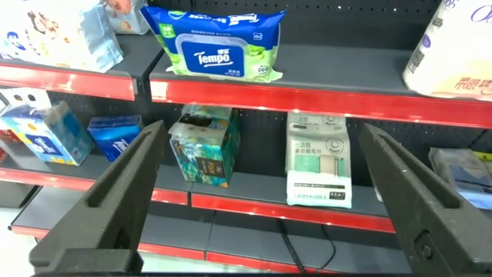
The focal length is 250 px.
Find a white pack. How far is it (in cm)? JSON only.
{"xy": [318, 142], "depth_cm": 69.1}
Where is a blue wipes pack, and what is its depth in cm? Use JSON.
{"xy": [219, 47], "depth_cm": 35.3}
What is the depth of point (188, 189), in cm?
69.3
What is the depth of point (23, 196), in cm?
116.0
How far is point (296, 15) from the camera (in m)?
0.57
